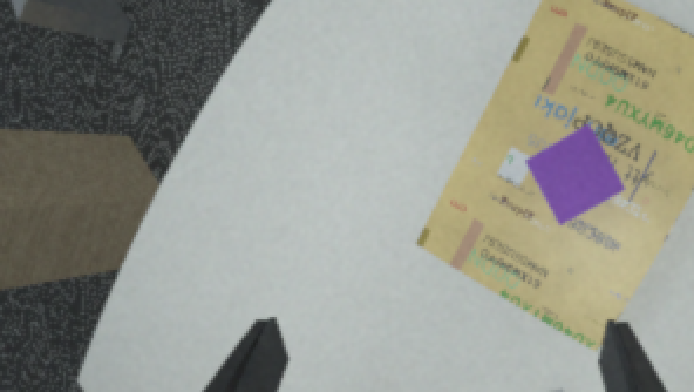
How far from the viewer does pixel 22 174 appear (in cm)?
125.5

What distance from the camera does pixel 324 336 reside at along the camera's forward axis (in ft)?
1.390

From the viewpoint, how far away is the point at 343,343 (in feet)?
1.360

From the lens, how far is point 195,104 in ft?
5.123

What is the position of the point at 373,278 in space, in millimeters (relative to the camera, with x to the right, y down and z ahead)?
(20, 65, 395)

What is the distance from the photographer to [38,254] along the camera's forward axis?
4.405 feet

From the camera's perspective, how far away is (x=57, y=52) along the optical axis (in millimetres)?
2086

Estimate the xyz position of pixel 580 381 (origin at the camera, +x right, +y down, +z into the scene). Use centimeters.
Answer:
(16.0, 13.7, 31.7)

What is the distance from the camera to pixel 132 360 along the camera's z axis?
581mm

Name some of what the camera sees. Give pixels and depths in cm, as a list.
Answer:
- cube [575, 174]: 25.3 cm
- book [643, 127]: 26.6 cm

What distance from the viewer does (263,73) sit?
1.450ft
